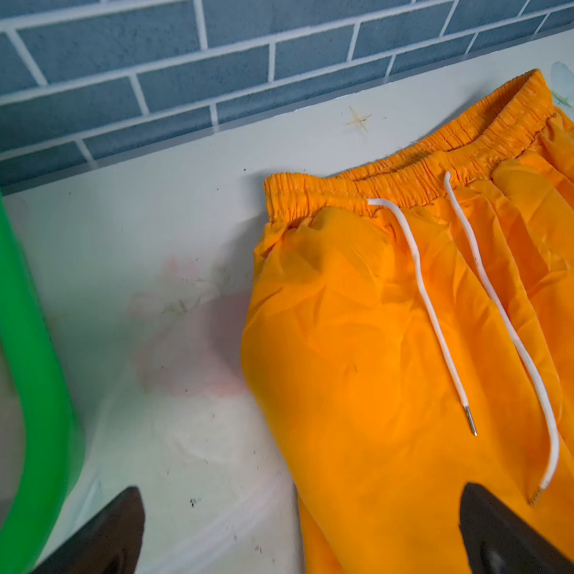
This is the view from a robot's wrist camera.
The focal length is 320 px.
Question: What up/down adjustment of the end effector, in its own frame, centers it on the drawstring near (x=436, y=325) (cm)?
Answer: Down by 3.4 cm.

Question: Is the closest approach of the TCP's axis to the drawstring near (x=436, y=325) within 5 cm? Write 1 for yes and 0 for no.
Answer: 0

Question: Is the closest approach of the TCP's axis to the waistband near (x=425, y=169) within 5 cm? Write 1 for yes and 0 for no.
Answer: 0

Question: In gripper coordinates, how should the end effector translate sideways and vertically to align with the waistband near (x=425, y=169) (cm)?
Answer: Right by 12.0 cm, then up by 6.3 cm.

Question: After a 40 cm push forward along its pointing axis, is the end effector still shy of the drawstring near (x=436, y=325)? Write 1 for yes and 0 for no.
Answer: 0

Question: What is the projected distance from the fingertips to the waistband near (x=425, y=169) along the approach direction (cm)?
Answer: 26.0 cm.

